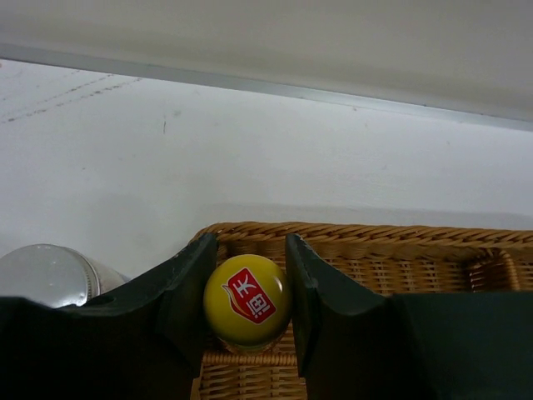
The side offset from the fingertips to the silver-lidded jar at 52,275 works out to ten centimetres to the left.
To bring the tool in line with the wicker tray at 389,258, nudge it right.
The gap between the jaw tips and the yellow-capped jar at 246,295 is about five centimetres.
Along the tool axis, the wicker tray sits beyond the tool tip by eight centimetres.
